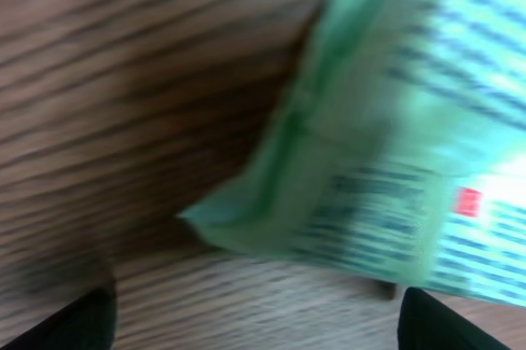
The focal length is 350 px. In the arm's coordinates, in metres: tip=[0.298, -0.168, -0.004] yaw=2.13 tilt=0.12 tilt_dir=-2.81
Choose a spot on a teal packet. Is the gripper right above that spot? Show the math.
Teal packet: at (415, 183)
Going straight down, the gripper lands at: (248, 297)
Error right in the image ≈ 0.041 m
Error up in the image ≈ 0.035 m
Image right, in the arm's axes = (cos(yaw), sin(yaw)) = (cos(2.13), sin(2.13)) = (-0.531, 0.848)
Image up, in the arm's axes = (-sin(yaw), cos(yaw)) = (-0.848, -0.531)
Move = error right · image right + error up · image up = 0.041 · (-0.531, 0.848) + 0.035 · (-0.848, -0.531) = (-0.051, 0.016) m
Target = tip + move = (0.298, -0.168) + (-0.051, 0.016) = (0.247, -0.152) m
Length of the move = √((-0.051)² + 0.016²) = 0.053 m
Lined up (within 0.02 m)? 0.053 ≥ 0.02, so no
